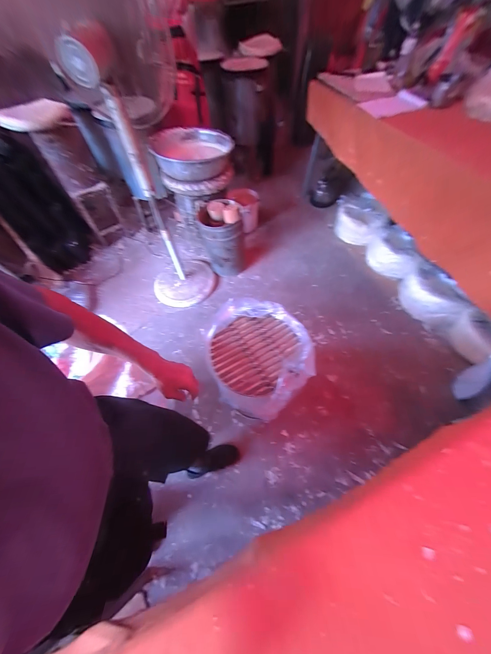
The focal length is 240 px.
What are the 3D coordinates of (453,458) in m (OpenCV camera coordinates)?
(0.386, 0.244, 0.438)

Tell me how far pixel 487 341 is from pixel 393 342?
0.414 metres

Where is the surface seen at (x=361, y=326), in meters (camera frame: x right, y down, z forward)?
(0.723, -0.001, 1.476)

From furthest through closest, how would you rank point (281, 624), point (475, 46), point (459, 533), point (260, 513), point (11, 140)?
point (11, 140) > point (475, 46) > point (260, 513) > point (459, 533) > point (281, 624)

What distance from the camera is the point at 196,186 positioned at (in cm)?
144.0

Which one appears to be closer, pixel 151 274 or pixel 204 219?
pixel 204 219

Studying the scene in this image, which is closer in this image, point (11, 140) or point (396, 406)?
point (396, 406)

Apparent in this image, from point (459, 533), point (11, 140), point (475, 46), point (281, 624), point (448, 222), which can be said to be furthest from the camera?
point (11, 140)

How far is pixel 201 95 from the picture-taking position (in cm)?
163.0

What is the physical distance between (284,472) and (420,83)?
8.049 ft

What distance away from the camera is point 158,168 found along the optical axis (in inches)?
58.37

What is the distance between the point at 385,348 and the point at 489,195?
84.0cm

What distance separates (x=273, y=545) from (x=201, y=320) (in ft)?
4.106

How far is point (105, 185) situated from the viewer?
1.606 metres

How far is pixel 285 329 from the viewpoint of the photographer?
98.5 centimetres

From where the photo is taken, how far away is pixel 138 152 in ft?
3.547

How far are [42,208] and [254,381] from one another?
1.984 meters

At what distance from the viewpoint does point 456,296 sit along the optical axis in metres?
1.324

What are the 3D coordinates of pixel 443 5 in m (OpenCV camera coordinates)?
(1.285, -2.087, 1.531)

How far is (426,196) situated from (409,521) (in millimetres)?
1562

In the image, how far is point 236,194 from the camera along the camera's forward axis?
1808 millimetres

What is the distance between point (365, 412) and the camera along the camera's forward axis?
1231 millimetres
